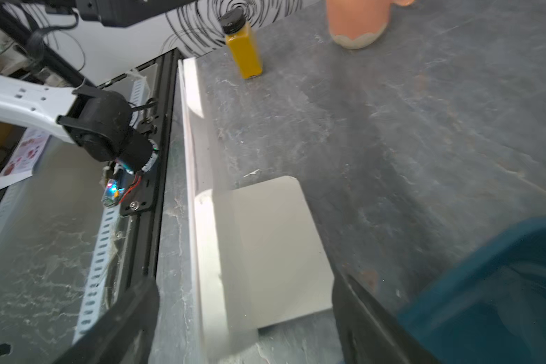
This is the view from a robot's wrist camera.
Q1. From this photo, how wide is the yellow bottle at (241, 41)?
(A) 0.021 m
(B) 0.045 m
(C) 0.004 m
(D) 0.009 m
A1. (B)

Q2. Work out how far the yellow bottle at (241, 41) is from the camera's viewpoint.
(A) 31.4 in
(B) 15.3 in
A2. (B)

